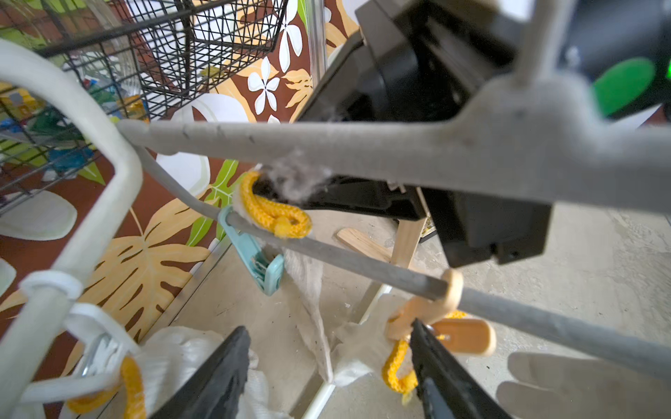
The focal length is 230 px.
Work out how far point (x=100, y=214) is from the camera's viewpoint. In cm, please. ~9.4cm.
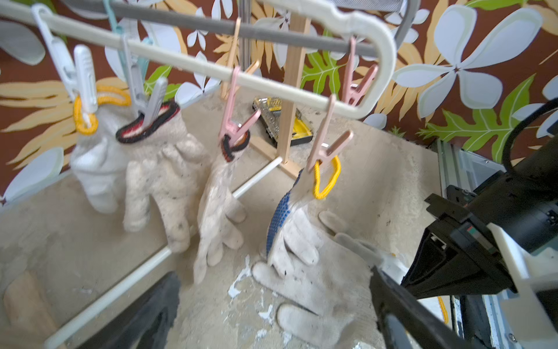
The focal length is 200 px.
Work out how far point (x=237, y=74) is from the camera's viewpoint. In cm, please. ~16.9cm.
